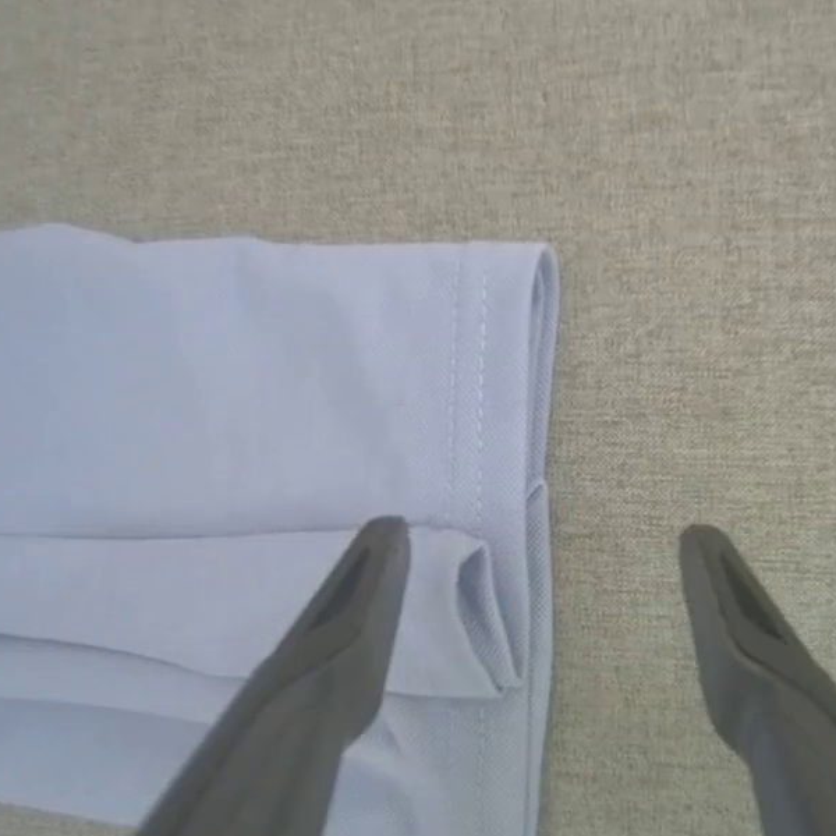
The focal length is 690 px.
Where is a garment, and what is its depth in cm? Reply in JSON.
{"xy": [18, 452], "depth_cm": 17.4}
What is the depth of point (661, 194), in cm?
14.5
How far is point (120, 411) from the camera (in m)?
0.168
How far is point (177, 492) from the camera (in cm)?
16.6
